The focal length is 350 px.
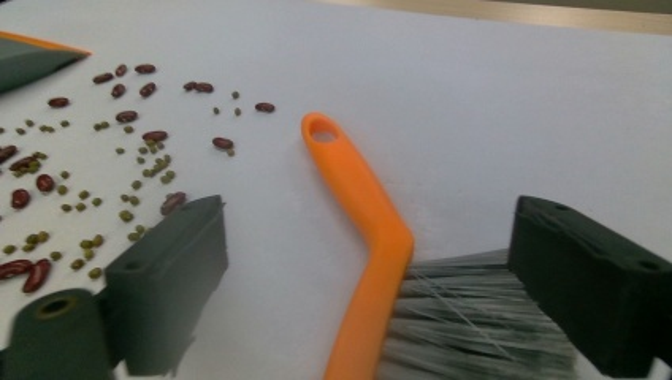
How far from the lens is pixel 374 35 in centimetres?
30.7

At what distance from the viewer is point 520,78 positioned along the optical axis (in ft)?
0.804

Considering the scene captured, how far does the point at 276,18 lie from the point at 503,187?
0.932 ft

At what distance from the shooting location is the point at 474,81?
0.810ft

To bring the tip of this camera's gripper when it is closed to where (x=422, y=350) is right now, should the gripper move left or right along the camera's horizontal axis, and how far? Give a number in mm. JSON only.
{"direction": "right", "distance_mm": 19}

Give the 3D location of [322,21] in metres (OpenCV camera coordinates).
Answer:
(-0.013, -0.164, 0.335)

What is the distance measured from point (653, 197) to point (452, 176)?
9.6 centimetres

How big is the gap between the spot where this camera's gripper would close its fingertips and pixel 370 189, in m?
0.065

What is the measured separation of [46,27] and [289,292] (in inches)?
17.61

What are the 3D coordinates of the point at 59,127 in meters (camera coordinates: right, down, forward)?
(-0.202, -0.045, 0.250)

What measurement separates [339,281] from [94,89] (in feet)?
0.892

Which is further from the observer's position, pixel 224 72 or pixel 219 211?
pixel 224 72

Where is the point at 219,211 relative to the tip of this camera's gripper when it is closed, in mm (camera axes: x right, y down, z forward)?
(-40, -1, -20)

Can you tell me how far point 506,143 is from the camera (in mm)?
202

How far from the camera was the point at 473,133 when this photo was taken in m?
0.210

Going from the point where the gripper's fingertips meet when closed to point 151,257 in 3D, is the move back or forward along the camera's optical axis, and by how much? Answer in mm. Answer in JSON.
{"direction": "back", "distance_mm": 46}

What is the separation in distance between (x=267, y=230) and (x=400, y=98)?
0.133 meters

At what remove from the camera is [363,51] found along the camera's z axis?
0.289 meters

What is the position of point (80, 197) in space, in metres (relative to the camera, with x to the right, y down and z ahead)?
(-0.147, 0.005, 0.197)

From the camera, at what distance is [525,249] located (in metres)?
0.081

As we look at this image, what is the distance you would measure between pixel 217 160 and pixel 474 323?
165 millimetres

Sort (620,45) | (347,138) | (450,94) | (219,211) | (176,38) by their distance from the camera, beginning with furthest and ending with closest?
(176,38) → (620,45) → (450,94) → (347,138) → (219,211)

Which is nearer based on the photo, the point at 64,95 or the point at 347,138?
the point at 347,138

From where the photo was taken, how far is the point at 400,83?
0.832ft

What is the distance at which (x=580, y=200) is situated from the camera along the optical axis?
0.559 feet

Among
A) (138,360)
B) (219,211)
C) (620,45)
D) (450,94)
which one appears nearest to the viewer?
(138,360)
